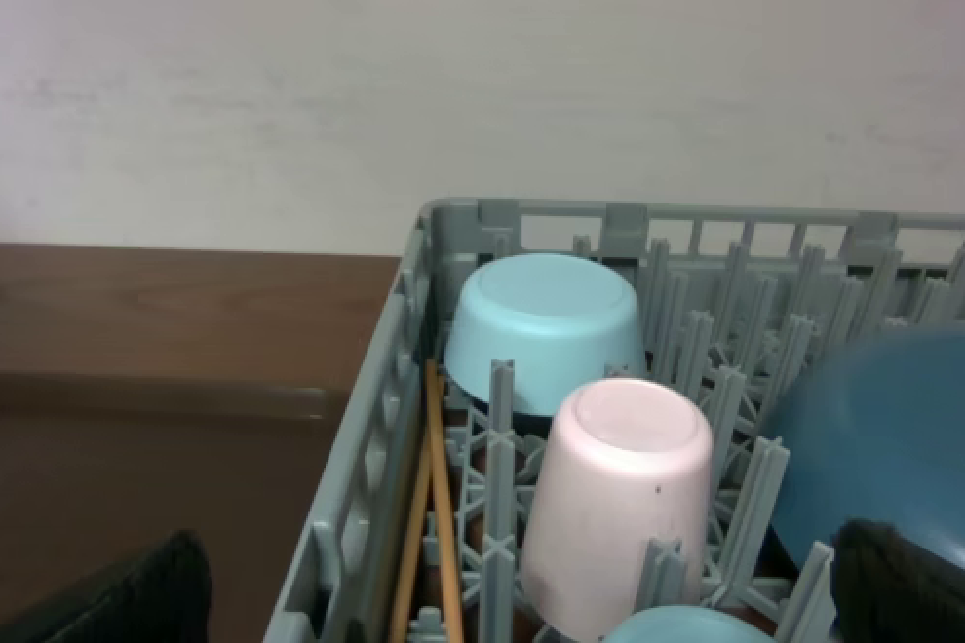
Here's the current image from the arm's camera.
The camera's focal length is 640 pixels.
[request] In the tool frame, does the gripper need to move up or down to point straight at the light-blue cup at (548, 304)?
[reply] You'd move down.
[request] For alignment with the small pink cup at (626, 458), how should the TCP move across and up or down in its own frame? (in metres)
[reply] It's 0.039 metres right and 0.048 metres down.
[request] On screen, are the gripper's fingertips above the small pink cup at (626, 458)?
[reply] No.
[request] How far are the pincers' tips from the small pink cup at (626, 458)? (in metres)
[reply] It measures 0.120 metres.
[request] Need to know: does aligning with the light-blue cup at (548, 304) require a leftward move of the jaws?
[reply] no
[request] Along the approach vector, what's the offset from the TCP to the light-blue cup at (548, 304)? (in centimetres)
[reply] About 23.7 centimetres along the axis.
